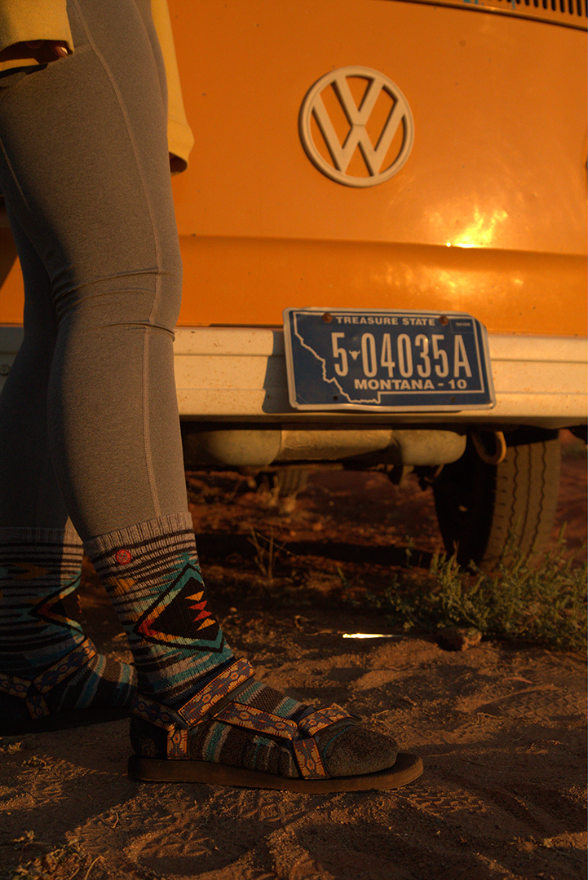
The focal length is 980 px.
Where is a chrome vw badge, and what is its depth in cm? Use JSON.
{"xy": [356, 127], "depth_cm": 143.2}
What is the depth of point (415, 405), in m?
1.363
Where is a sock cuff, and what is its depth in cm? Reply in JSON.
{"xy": [143, 535], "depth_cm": 91.6}
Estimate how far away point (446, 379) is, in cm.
138.2
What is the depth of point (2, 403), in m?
1.106
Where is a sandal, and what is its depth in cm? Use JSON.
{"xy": [258, 734], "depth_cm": 93.6}
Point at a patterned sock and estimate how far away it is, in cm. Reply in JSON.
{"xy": [201, 656], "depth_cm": 93.5}
